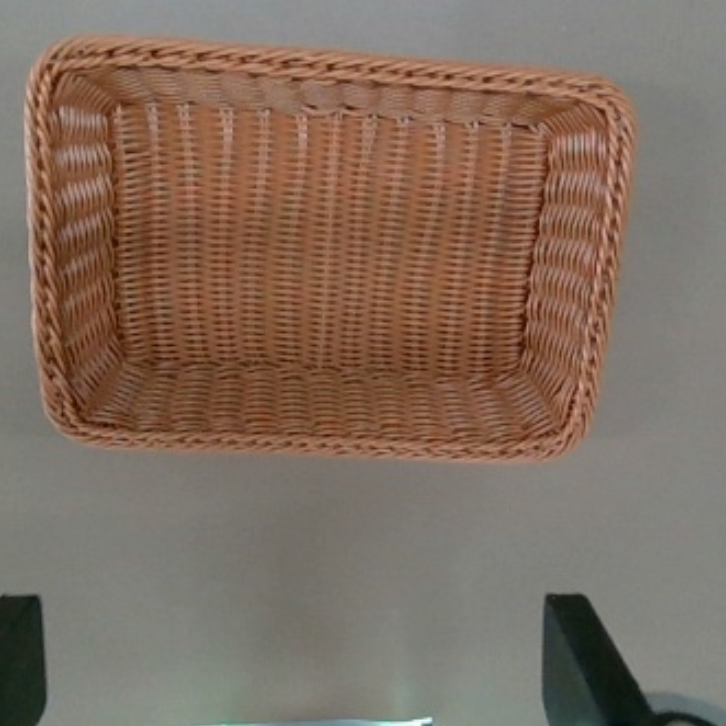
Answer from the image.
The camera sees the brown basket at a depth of 555 millimetres.
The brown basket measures 241 millimetres across.
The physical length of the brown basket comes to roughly 343 millimetres.
